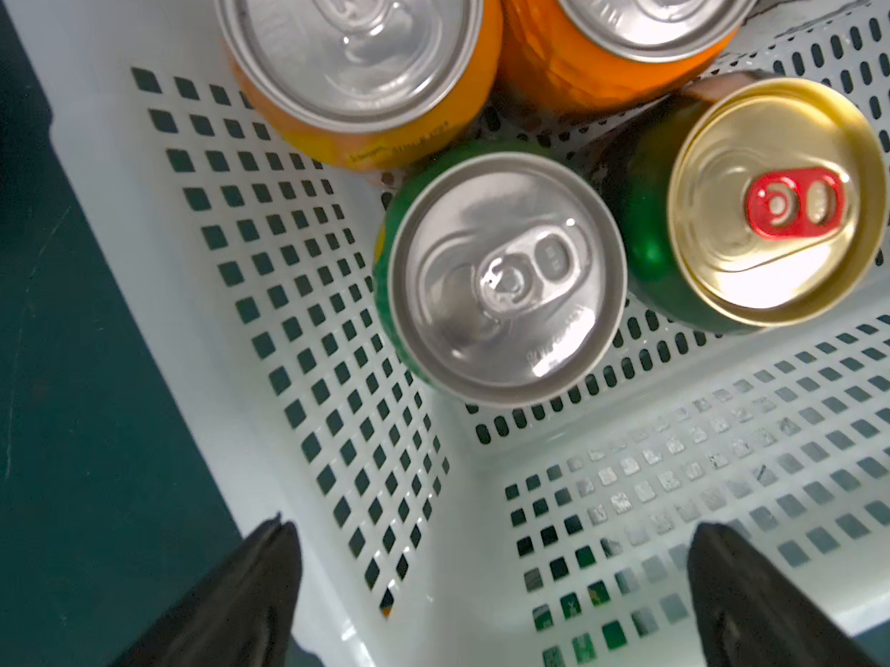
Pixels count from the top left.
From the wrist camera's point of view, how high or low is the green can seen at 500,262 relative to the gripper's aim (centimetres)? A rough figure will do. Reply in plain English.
You need 4 cm up.
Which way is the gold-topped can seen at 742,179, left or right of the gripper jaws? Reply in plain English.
I'd say right.
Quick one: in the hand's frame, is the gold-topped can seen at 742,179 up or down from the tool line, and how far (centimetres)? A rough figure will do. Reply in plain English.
Target offset 6 cm up.
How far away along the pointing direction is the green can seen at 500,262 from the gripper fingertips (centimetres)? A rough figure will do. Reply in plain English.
3 cm in the pointing direction.
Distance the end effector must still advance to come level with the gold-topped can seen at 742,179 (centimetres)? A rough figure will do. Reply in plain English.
Approximately 5 cm.
